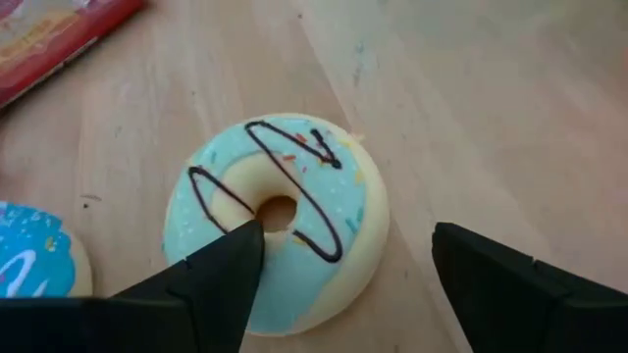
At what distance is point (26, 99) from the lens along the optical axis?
19.6 centimetres

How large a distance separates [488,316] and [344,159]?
0.061 m

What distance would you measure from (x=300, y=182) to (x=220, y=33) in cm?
13.8

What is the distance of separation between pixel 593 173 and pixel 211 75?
7.37 inches

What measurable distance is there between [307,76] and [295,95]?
1.4 centimetres

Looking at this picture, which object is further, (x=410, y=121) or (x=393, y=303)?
(x=410, y=121)

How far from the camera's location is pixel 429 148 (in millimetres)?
139

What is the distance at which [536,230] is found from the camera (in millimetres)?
117

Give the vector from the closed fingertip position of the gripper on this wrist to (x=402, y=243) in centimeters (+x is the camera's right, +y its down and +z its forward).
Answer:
(2.3, 0.7, 1.3)

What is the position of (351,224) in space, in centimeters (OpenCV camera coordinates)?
(1.1, 1.5, 10.0)

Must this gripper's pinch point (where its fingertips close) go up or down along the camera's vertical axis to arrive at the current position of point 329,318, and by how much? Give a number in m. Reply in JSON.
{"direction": "down", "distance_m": 0.027}

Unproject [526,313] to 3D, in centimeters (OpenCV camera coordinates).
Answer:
(4.3, 2.8, 6.4)

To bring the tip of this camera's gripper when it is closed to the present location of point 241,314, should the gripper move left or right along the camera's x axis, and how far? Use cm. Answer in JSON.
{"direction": "left", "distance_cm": 3.1}

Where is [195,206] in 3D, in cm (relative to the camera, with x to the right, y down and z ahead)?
(-4.2, 1.0, 11.0)

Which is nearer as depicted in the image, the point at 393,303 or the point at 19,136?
the point at 393,303

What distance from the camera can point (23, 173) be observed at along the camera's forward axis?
0.168 metres

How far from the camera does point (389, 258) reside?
12.0cm

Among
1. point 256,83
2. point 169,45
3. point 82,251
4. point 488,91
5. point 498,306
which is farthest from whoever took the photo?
point 169,45

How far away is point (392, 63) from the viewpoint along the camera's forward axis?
0.540 feet

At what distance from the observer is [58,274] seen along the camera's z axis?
11.1cm

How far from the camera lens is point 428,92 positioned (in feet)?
0.502

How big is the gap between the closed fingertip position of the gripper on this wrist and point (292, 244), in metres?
0.021

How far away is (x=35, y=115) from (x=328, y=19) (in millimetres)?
184

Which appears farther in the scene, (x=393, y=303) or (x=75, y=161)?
(x=75, y=161)

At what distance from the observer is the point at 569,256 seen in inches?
4.38

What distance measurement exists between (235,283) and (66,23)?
22.0 centimetres

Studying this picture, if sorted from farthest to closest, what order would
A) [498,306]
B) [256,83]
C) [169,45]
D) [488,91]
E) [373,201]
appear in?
[169,45] → [256,83] → [488,91] → [373,201] → [498,306]
